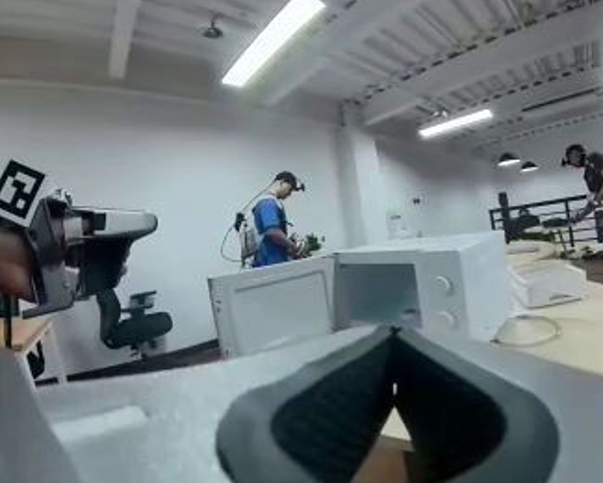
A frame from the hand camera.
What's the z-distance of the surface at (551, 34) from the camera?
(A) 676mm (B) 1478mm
(B)
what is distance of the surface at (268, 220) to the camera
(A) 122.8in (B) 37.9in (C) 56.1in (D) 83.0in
(D)
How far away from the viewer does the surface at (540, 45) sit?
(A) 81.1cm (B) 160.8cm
(B)
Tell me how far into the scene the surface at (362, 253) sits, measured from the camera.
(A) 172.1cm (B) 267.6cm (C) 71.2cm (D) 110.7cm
(C)
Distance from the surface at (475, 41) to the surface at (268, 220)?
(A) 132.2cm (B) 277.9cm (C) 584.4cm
(B)
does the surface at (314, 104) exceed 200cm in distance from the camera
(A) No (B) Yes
(B)
